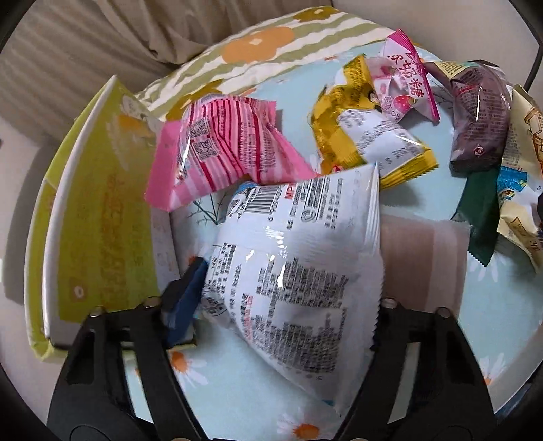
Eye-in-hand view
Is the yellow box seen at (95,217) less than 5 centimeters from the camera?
No.

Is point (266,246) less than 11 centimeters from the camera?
Yes.

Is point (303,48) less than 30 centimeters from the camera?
No.

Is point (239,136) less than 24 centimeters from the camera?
Yes.

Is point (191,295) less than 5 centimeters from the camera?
No.

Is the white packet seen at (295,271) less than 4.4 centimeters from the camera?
No.

